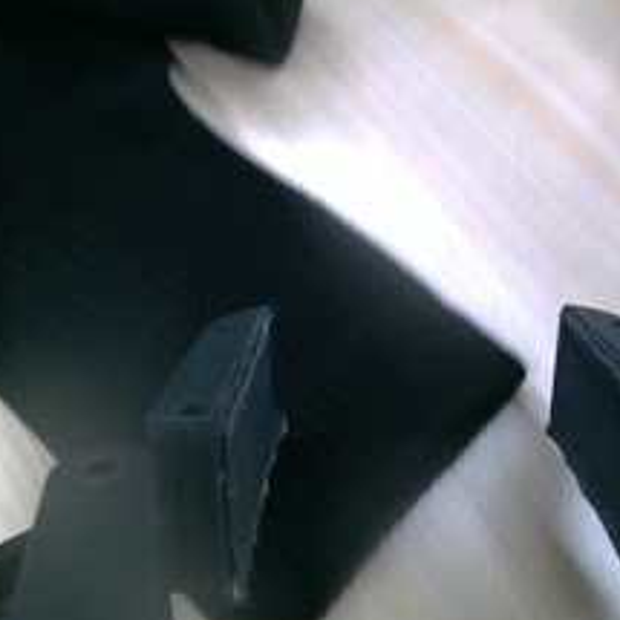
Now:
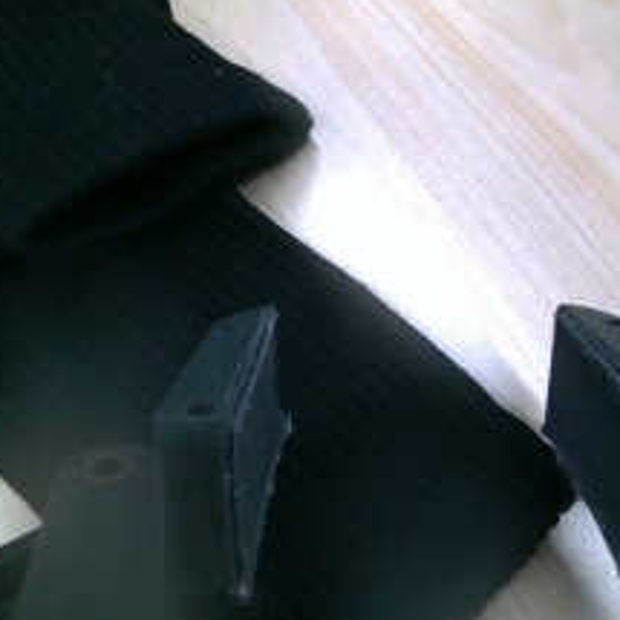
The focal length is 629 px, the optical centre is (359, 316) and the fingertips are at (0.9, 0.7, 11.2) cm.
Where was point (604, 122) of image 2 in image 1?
[531, 46]
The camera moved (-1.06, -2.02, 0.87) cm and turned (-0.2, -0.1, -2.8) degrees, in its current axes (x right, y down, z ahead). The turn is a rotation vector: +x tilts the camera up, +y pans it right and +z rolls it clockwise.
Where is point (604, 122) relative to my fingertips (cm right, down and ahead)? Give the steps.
In image 1: (531, 46)
Lens distortion: small
Corrected for the turn = (531, 46) rotated by (0.2, 0.1, 2.8) degrees = (546, 52)
Parallax in y = 52 − 122 = -70 px
Pixels from centre = 52 − 316 = -264 px
Depth = (focal length × move down − pixels from centre × move ahead) ÷ parallax = (629 × (-2.02) − (-264) × 0.87) ÷ (-70) = (-1270.58 − (-229.68)) ÷ (-70) = -1040.9 ÷ (-70) = 14.9 cm
Right of the camera = (x − centre x) × depth ÷ focal length = (604 − 359) × 14.9 ÷ 629 = 5.8 cm
Down from the camera = (y − centre y) × depth ÷ focal length = (122 − 316) × 14.9 ÷ 629 = -4.6 cm
Offset = (right, down, depth) − fingertips = (5.8, -4.6, 14.9) − (0.9, 0.7, 11.2) = (4.9, -5.3, 3.7) cm
Is that point where the fingertips would close? no
